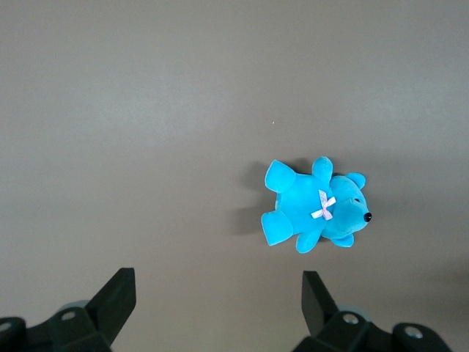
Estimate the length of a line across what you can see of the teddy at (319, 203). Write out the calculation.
Real size: about 16.6 cm
Opposite edges: (274, 207), (365, 200)
Size in pixels = sqrt((365 - 274)^2 + (207 - 200)^2) = 91 px
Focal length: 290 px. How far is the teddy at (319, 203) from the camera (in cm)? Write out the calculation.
Distance = focal length * real size / size in pixels = 290 * 16.6 / 91 = 52.9 cm
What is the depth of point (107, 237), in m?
0.580
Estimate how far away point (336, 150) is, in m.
0.527
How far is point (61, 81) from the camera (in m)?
0.527
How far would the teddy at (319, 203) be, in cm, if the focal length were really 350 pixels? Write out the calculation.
Distance = focal length * real size / size in pixels = 350 * 16.6 / 91 = 63.8 cm
